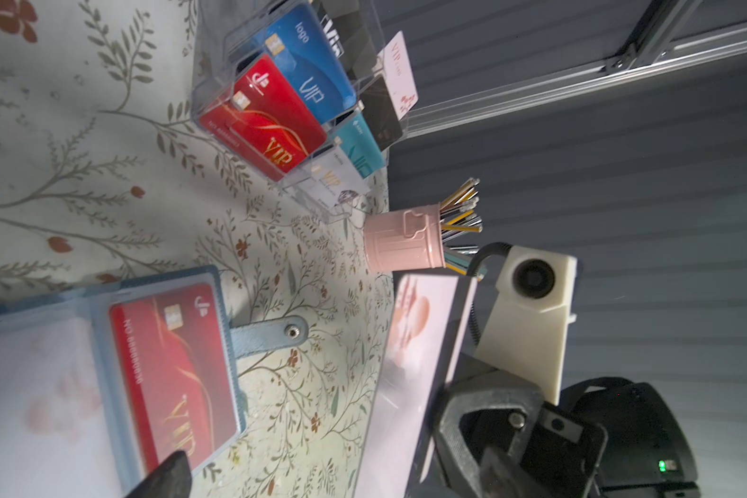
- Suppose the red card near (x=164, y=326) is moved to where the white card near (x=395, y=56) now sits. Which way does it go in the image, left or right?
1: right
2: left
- 1
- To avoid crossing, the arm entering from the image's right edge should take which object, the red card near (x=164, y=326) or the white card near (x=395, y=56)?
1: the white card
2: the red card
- 1
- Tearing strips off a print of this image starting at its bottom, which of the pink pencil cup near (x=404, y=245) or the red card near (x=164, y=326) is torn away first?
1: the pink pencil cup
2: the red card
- 2
